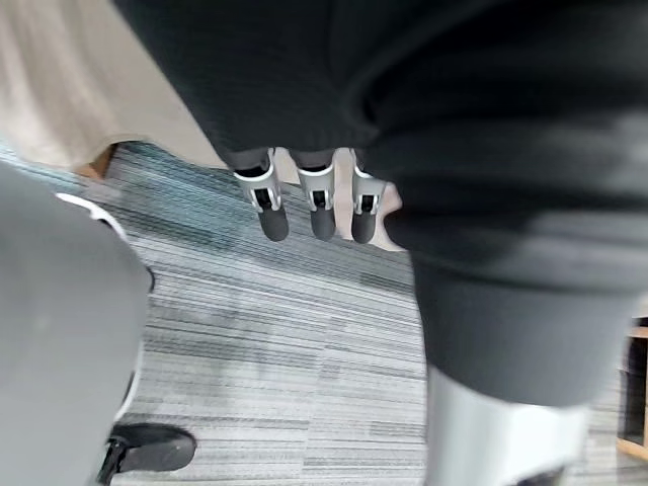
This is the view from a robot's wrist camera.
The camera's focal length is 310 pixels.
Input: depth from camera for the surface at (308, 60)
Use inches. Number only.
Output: 2.4
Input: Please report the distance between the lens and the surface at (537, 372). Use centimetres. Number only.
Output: 6.7
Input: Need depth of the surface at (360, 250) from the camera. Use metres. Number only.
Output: 0.737
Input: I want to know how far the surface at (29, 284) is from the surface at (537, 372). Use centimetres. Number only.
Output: 19.7
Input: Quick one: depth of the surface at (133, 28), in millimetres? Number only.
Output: 60
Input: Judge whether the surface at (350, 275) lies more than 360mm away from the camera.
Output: Yes
